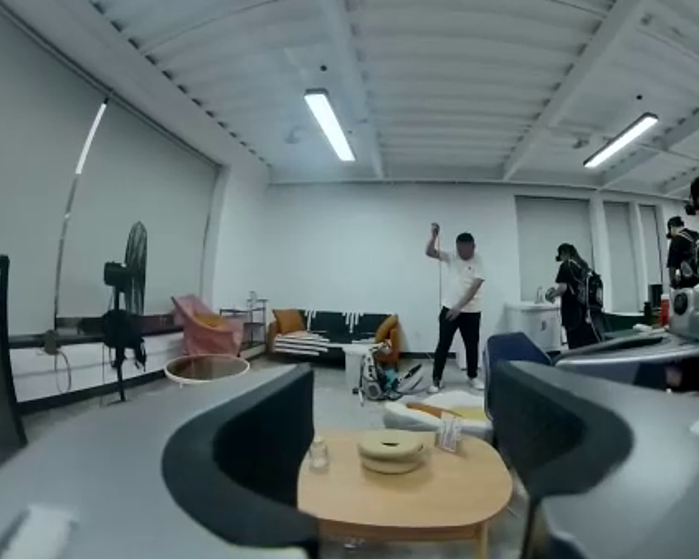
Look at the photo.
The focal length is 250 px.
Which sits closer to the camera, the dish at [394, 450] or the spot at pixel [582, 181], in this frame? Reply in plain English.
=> Of the dish at [394, 450] and the spot at pixel [582, 181], nearest the camera position is the dish at [394, 450].
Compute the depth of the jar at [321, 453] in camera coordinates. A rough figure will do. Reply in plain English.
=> The z-distance from the camera to the jar at [321, 453] is 0.8 m.
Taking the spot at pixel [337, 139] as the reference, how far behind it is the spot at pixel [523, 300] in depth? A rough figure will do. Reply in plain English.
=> The distance from the camera to the spot at pixel [523, 300] minus the distance to the spot at pixel [337, 139] comes out to 1.0 m.
